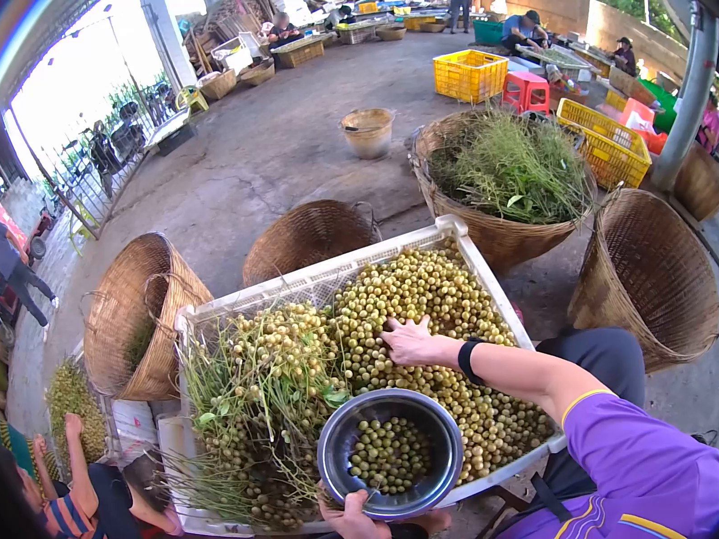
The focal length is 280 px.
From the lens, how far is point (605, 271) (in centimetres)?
46.5

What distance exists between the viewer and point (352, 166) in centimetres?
138.1

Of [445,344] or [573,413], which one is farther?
[445,344]

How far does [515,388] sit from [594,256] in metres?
0.49

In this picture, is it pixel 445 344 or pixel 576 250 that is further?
pixel 576 250

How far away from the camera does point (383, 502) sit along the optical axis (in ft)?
0.96

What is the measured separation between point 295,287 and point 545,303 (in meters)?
0.83

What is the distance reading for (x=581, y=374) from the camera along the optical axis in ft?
0.77

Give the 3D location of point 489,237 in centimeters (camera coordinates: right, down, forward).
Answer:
(33.3, -8.2, 65.5)

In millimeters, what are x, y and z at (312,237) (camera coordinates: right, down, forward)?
(-198, -135, 1146)

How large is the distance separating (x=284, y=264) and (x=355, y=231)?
1.021 ft

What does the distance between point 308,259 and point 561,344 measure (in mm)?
926

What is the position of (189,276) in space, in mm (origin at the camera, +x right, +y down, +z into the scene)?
(-552, 24, 776)

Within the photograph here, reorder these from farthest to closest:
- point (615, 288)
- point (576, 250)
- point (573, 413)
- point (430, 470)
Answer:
1. point (576, 250)
2. point (615, 288)
3. point (430, 470)
4. point (573, 413)

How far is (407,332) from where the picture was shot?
0.51m

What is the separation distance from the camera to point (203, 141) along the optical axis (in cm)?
213.8

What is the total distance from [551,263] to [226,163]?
2162 millimetres

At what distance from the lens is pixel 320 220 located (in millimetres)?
1109

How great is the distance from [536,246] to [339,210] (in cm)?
70.3

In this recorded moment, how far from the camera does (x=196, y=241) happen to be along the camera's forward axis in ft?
4.63

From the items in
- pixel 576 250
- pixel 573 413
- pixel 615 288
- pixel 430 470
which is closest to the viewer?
pixel 573 413

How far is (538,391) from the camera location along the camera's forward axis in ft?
0.91
